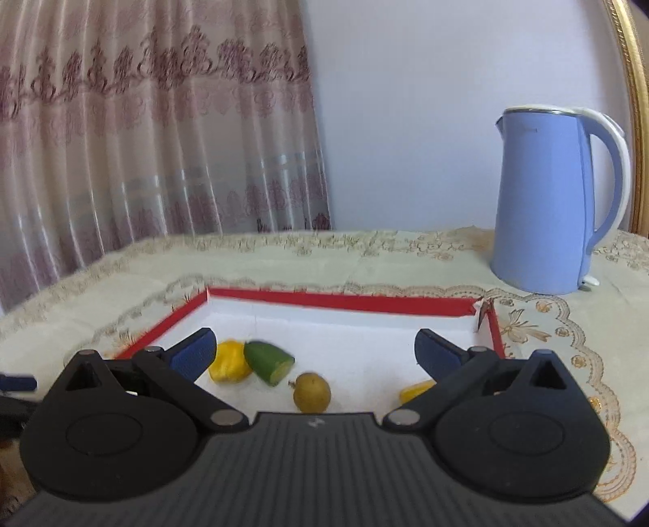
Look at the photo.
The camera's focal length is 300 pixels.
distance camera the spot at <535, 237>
29.7 cm

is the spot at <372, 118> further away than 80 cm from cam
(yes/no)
yes

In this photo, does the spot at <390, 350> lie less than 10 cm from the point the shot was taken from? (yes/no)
no

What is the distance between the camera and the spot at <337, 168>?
132.4 cm

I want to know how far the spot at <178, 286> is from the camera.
45.9 cm

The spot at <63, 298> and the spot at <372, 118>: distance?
119.9 cm

